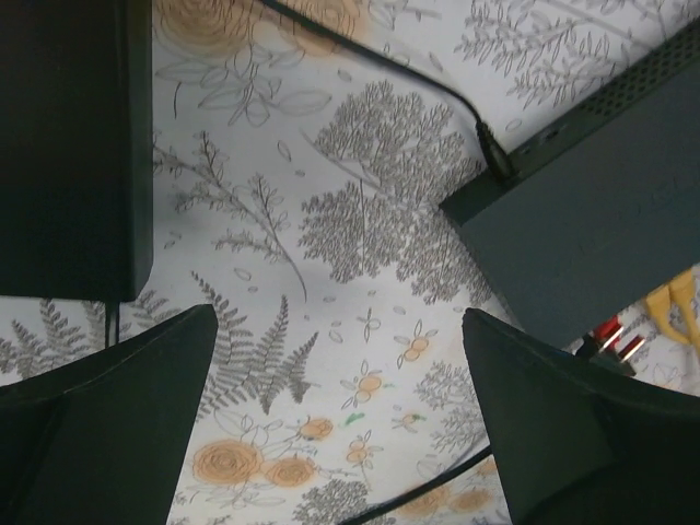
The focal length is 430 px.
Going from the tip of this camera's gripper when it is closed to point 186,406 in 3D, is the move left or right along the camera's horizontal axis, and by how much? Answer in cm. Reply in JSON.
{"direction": "left", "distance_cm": 4.4}

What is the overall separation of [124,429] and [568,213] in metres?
0.179

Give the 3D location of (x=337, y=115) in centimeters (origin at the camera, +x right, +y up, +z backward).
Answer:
(-0.2, 6.0, -17.1)

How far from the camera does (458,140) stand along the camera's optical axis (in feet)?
0.605

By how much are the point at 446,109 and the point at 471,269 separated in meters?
0.081

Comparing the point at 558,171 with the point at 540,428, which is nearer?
the point at 540,428

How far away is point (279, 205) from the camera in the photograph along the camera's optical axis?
0.184 metres

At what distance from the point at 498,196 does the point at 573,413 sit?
112 millimetres

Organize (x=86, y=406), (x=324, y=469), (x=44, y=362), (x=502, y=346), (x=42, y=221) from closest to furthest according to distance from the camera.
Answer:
(x=86, y=406)
(x=502, y=346)
(x=42, y=221)
(x=44, y=362)
(x=324, y=469)

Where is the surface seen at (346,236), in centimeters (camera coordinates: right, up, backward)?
(0.2, 1.4, -19.7)

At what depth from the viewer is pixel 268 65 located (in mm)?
158

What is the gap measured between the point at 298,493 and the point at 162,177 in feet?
0.716

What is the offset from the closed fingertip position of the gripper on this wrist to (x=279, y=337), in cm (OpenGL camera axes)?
(-3.0, -1.8, -6.7)

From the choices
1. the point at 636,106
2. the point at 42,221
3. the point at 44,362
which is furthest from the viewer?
the point at 44,362

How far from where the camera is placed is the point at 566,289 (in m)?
0.201

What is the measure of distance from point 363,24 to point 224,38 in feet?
0.166

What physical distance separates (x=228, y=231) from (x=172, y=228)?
0.023 m

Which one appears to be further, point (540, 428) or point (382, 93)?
point (382, 93)

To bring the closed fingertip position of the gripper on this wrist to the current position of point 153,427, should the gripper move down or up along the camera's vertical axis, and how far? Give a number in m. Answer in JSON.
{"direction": "down", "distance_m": 0.021}

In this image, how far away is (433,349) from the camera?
23.9 cm

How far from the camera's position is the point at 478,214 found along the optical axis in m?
0.174

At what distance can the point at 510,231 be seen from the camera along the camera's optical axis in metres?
0.180

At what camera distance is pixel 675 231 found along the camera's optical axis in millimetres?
196

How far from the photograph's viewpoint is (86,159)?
0.427ft

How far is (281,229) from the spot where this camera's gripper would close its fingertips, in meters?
0.058

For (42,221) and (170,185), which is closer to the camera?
(42,221)

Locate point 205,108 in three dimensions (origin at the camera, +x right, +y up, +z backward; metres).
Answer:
(-0.051, 0.059, -0.161)
